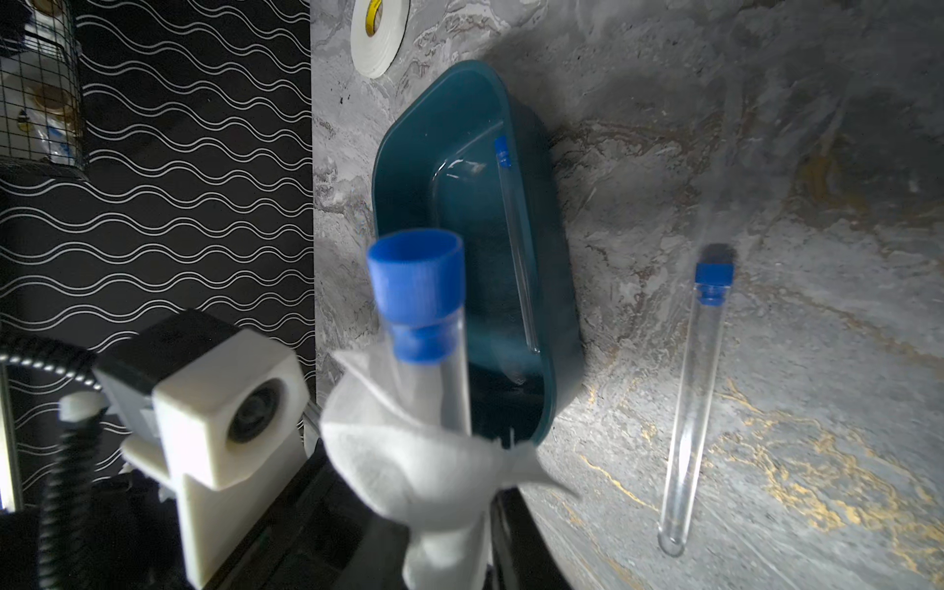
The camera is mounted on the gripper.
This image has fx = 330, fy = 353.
Looking at the gripper, is the test tube at (x=713, y=275) off to its left or its right?
right
which direction should the robot hand go, and how much, to face the white tape roll at (x=375, y=47) straight on
10.2 centimetres left, 15.3 centimetres up
Which is closer to the manipulator's fingertips, the white tissue at (x=427, y=476) or the teal plastic tray at (x=437, y=183)?
the white tissue
What is the forward (approach-axis) distance from the jaw tips to the test tube at (x=713, y=275)?
9.2 centimetres
The white tape roll at (x=375, y=47) — how far ahead of the fingertips along the approach axis?
41.0 centimetres
